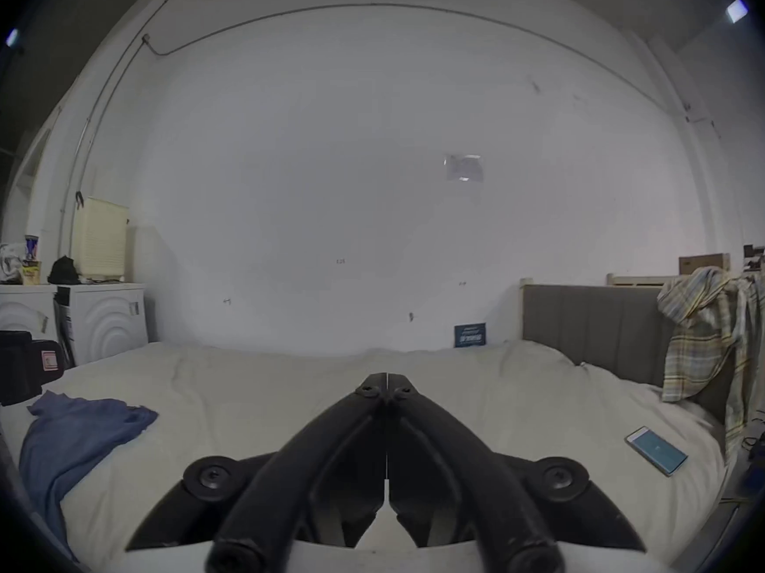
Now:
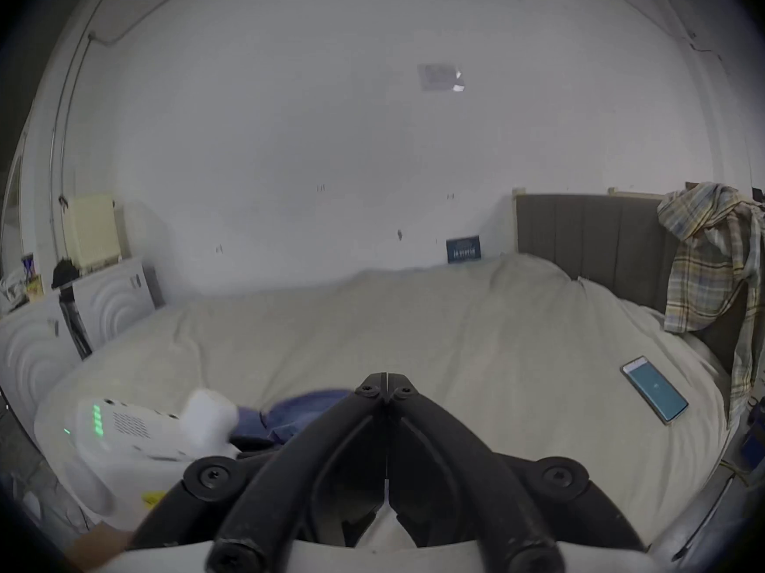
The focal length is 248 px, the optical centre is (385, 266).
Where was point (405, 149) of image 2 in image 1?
[424, 235]
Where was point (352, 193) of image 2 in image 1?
[369, 272]
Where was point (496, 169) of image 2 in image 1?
[506, 259]
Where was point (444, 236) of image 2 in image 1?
[453, 321]
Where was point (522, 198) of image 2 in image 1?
[529, 288]
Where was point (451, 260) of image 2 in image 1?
[458, 345]
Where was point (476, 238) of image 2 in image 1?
[483, 325]
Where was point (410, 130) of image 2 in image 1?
[431, 217]
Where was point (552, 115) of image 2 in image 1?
[559, 208]
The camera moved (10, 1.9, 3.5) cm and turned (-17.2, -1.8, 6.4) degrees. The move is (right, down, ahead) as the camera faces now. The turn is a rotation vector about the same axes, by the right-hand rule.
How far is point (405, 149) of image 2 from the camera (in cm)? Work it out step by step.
In image 1: (424, 235)
Lens distortion: too large to triangulate
Estimated depth: about 108.6 cm
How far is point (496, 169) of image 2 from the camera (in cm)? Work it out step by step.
In image 1: (506, 259)
Lens distortion: too large to triangulate
Estimated depth: about 111.3 cm
